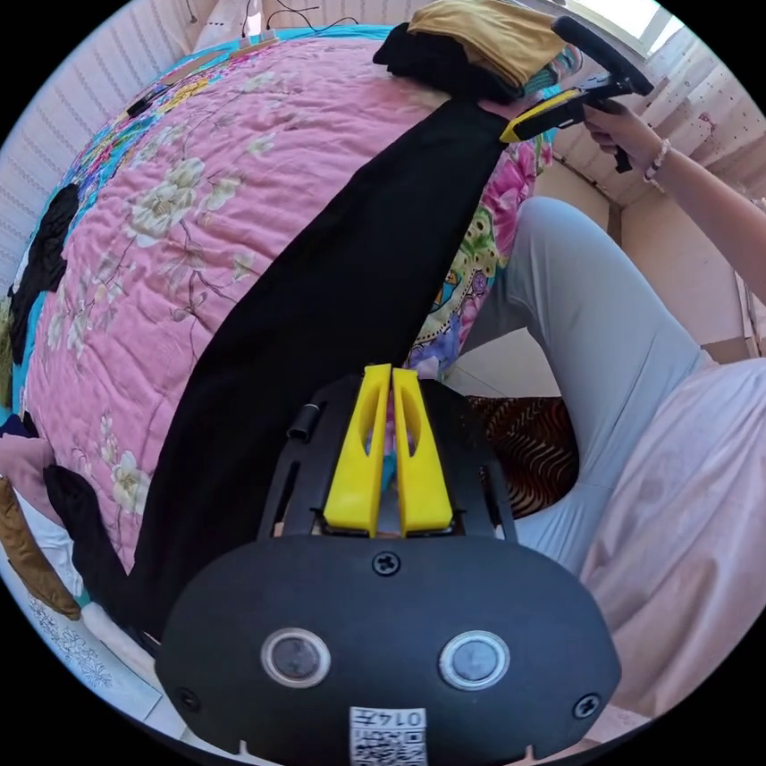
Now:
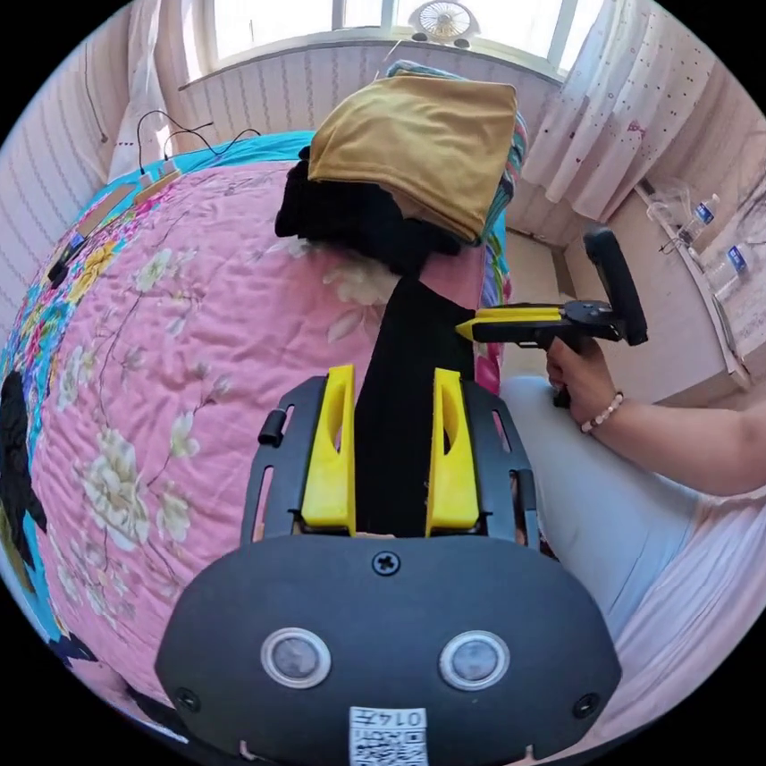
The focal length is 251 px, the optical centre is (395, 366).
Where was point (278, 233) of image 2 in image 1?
[374, 62]
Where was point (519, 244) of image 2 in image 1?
[581, 185]
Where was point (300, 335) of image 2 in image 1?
[376, 107]
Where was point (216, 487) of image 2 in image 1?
[274, 167]
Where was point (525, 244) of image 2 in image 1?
[587, 188]
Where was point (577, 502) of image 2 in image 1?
[581, 277]
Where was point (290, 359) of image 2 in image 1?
[364, 115]
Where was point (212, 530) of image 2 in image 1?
[252, 195]
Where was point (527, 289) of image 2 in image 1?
hidden
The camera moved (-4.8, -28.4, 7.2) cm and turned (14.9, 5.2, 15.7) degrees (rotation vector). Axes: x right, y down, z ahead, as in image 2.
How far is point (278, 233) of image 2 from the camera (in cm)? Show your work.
Match in image 1: (374, 62)
Lens distortion: too large to triangulate
Estimated depth ≈ 32.4 cm
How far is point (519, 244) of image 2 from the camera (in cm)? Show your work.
Match in image 1: (581, 185)
Lens distortion: too large to triangulate
Estimated depth ≈ 136.0 cm
